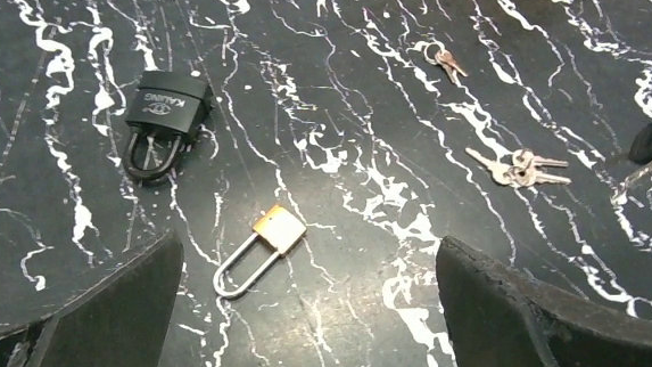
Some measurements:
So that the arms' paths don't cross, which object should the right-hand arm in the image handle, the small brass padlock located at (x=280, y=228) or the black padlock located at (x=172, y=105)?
the small brass padlock
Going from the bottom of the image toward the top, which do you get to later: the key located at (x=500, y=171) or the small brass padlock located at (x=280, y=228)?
the key
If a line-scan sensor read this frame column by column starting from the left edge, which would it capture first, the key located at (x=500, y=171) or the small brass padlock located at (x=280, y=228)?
the small brass padlock
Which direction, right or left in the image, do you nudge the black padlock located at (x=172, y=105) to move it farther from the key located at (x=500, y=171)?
left
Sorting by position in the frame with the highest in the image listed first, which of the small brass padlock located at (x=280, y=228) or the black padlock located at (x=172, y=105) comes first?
the black padlock
